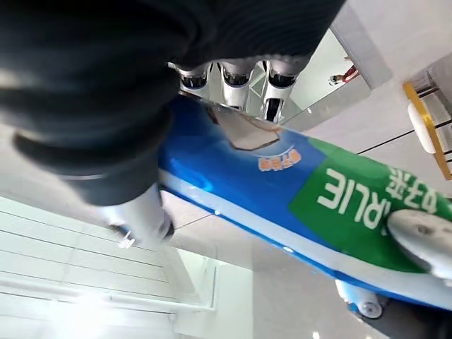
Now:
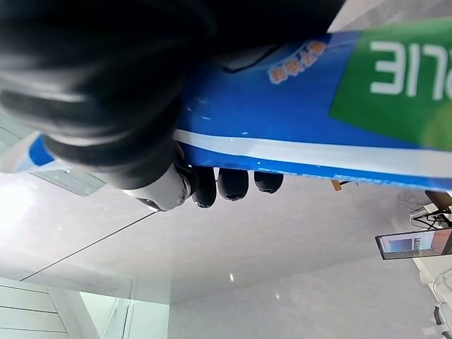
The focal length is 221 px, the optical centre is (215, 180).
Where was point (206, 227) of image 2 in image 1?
hidden
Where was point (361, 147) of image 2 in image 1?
moved
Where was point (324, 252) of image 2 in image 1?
hidden
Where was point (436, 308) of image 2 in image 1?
out of view
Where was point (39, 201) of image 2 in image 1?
hidden
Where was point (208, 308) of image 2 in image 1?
[289, 278]
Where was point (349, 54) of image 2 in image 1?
moved
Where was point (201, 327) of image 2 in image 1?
[283, 292]
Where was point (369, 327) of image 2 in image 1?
out of view
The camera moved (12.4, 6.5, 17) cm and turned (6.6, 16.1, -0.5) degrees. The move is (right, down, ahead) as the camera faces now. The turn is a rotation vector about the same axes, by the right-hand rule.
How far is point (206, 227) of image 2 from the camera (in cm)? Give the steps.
Same point in image 1: hidden, so can't triangulate
Depth by eye ≈ 87.0 cm
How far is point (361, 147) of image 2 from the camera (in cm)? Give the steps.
Same point in image 1: it moved, so can't triangulate
Depth by eye ≈ 6.2 cm
